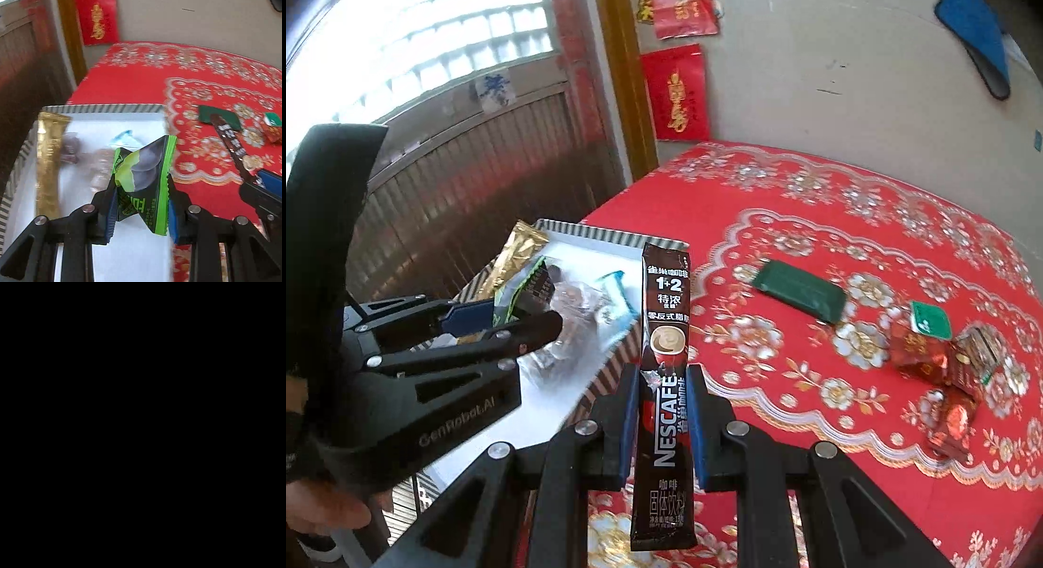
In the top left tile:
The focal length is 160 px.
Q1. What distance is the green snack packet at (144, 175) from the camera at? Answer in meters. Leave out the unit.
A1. 0.097

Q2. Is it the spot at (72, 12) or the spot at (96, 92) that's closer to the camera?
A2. spot at (96, 92)

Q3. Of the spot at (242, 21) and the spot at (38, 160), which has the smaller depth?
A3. spot at (38, 160)

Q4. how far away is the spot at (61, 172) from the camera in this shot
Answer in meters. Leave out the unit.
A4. 0.222

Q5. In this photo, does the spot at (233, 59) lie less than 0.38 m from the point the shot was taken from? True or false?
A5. false

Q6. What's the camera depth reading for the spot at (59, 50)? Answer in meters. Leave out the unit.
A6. 0.520

